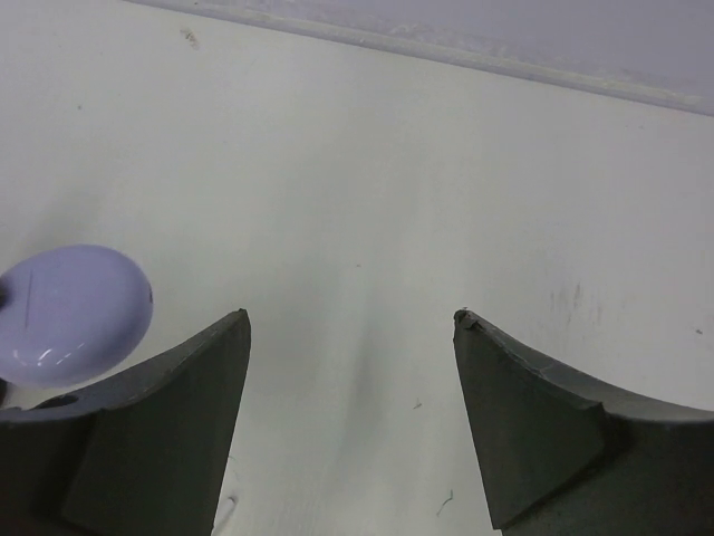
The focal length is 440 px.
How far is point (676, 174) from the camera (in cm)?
39.7
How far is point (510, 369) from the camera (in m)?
0.096
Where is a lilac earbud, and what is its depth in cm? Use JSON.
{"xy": [78, 302], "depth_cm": 13.4}
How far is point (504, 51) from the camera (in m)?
0.419
